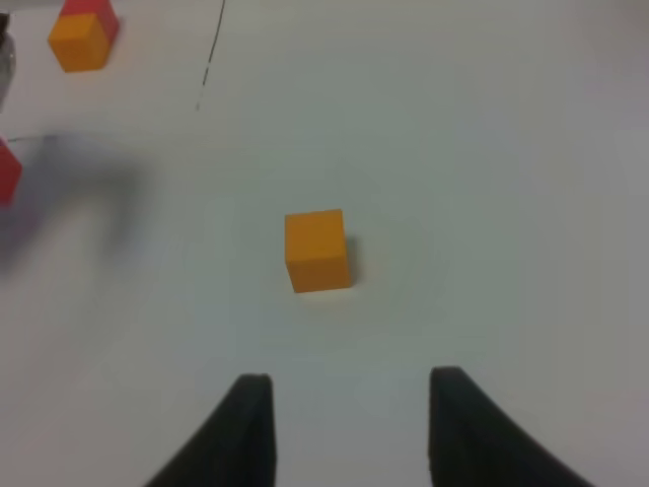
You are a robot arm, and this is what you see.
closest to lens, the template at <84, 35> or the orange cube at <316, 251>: the orange cube
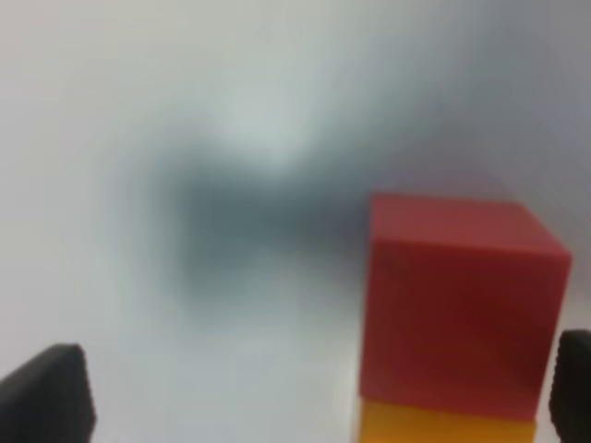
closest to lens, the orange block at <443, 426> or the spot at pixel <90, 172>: the orange block at <443, 426>
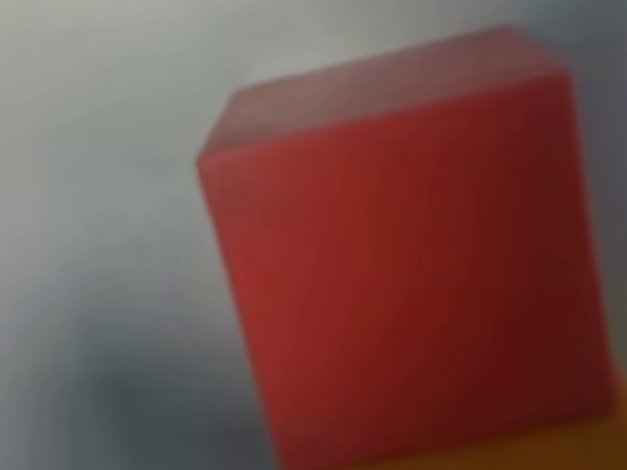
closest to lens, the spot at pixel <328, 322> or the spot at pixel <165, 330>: the spot at pixel <328, 322>
